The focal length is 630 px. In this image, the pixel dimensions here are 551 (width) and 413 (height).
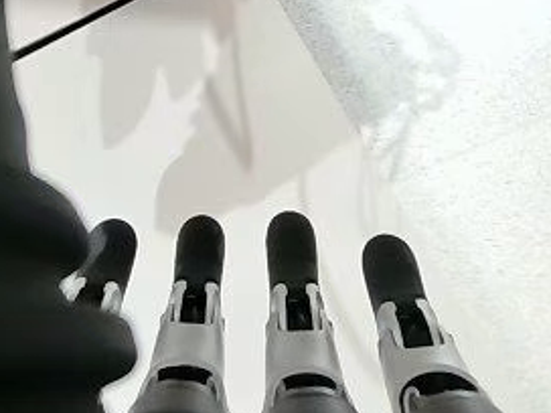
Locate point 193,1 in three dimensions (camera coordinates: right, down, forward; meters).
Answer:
(-0.045, -0.114, 0.336)

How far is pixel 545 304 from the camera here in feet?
2.213

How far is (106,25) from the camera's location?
0.787 ft

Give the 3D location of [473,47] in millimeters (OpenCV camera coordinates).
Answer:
(179, -146, 582)

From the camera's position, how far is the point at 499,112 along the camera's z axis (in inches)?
23.75

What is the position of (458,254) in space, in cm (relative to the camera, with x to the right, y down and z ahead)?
(17.9, 4.3, 66.2)

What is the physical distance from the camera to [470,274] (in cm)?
66.9

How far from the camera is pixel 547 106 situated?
1.963ft

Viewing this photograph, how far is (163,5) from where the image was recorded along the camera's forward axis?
29.6cm

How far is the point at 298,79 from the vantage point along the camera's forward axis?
1.529ft

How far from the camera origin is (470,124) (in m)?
0.611

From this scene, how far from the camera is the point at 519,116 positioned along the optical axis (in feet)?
1.980
